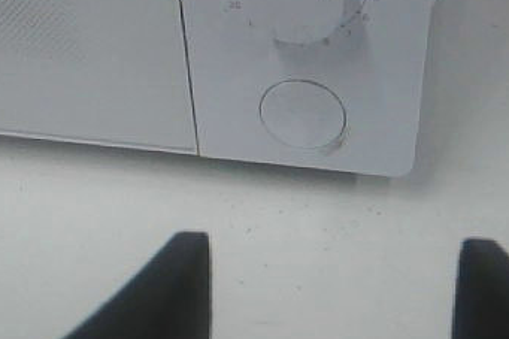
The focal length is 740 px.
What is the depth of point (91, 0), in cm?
28.1
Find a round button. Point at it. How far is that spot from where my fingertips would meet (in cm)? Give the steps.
Where the fingertips would meet: pixel (341, 288), depth: about 12.0 cm
Round button: pixel (300, 112), depth: about 29.6 cm
Ahead = object depth - fingertip depth = 29.6 - 12.0 = 17.6 cm
Right of the fingertips: about -1.6 cm
Down from the fingertips: about -2.4 cm
Distance = sqrt(ahead^2 + right^2 + down^2) = sqrt(17.6^2 + (-1.6)^2 + (-2.4)^2) = 17.8 cm
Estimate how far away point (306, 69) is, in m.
0.285
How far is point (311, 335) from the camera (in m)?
0.272
